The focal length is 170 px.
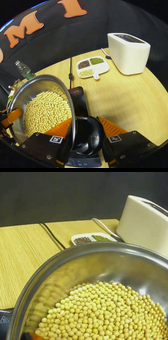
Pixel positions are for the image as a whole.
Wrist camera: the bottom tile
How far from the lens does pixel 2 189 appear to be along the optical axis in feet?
1.376

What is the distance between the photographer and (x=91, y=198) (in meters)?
0.629

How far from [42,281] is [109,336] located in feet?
0.399

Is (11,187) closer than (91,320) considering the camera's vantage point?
No

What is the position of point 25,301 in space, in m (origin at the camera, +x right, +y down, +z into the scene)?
(-0.046, 0.043, 0.128)

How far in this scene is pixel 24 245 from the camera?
40.6cm

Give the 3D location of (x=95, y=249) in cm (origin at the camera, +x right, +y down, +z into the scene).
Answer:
(1.5, -0.8, 21.5)

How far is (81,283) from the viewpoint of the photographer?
0.233m

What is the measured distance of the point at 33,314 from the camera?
0.158 meters

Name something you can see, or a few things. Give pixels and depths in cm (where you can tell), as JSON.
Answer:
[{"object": "cooktop", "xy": [0, 328]}, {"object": "steel pot", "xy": [119, 274], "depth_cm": 26.0}]

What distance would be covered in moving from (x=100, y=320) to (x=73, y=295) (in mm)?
54

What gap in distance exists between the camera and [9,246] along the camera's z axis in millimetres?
383

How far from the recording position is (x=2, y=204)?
0.447 metres

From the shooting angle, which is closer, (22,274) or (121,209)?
(22,274)

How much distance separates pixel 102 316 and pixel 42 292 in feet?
0.310

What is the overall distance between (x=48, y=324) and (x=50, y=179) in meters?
0.478

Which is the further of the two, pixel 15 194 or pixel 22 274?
pixel 15 194

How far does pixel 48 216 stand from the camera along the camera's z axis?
0.576 meters
